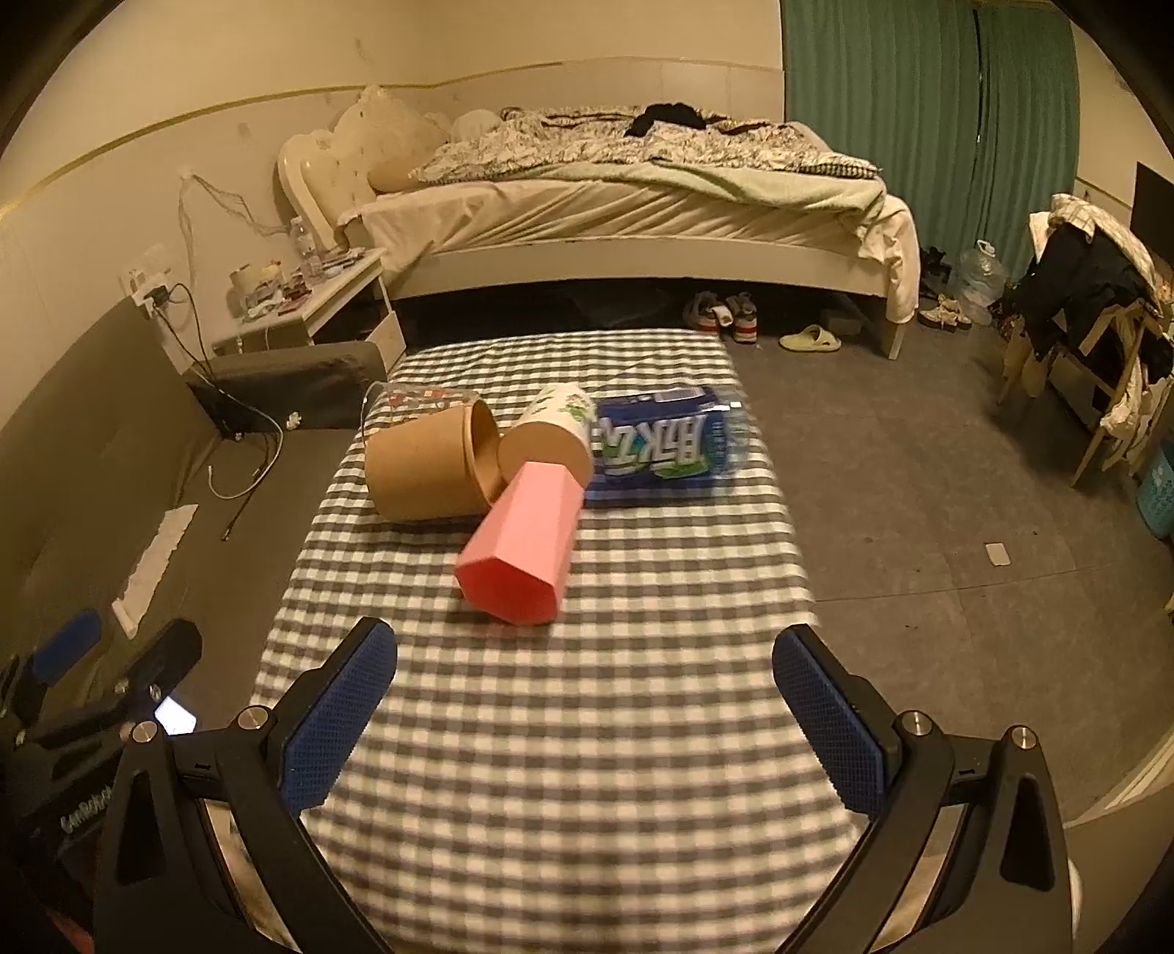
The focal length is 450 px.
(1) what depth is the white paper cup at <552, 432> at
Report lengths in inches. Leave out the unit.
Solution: 12
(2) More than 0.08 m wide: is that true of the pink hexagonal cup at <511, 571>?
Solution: No.
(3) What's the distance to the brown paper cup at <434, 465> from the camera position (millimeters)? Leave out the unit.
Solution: 290
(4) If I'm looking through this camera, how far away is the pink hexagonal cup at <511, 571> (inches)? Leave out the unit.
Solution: 10
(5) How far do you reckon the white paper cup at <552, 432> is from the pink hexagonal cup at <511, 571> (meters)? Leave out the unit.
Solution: 0.11
